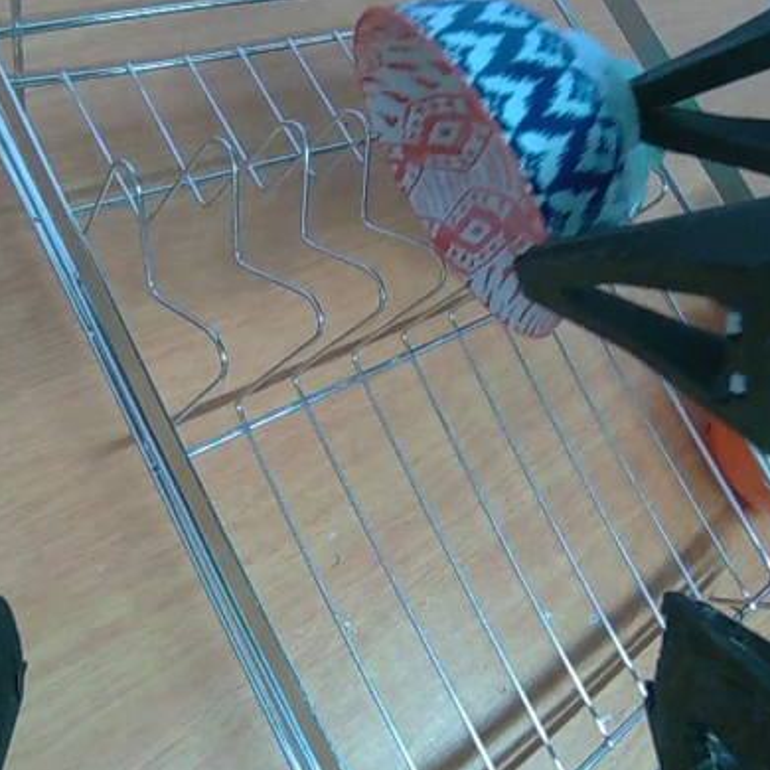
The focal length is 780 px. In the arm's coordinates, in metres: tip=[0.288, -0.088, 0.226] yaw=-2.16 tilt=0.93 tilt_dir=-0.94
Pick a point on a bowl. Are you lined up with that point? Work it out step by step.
Bowl: at (504, 133)
Where the gripper would land if lowered vertically: (80, 676)
Error right in the image: about 0.061 m
Error up in the image: about 0.123 m
Image right, in the arm's axes = (cos(yaw), sin(yaw)) = (cos(-2.16), sin(-2.16)) = (-0.556, -0.831)
Image up, in the arm's axes = (-sin(yaw), cos(yaw)) = (0.831, -0.556)
Move = error right * image right + error up * image up = 0.061 * (-0.556, -0.831) + 0.123 * (0.831, -0.556) = (0.068, -0.119) m
Target = tip + move = (0.288, -0.088) + (0.068, -0.119) = (0.356, -0.207) m
Distance to move = sqrt(0.068^2 + (-0.119)^2) = 0.137 m
Lined up (within 0.02 m)? 0.137 >= 0.02, so no
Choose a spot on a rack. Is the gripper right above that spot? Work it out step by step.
Rack: at (439, 514)
Where the gripper would land if lowered vertically: (80, 676)
Error right in the image: about 0.154 m
Error up in the image: about 0.075 m
Image right, in the arm's axes = (cos(yaw), sin(yaw)) = (cos(-2.16), sin(-2.16)) = (-0.556, -0.831)
Image up, in the arm's axes = (-sin(yaw), cos(yaw)) = (0.831, -0.556)
Move = error right * image right + error up * image up = 0.154 * (-0.556, -0.831) + 0.075 * (0.831, -0.556) = (-0.023, -0.170) m
Target = tip + move = (0.288, -0.088) + (-0.023, -0.170) = (0.265, -0.258) m
Distance to move = sqrt((-0.023)^2 + (-0.170)^2) = 0.172 m
Lined up (within 0.02 m)? 0.172 >= 0.02, so no
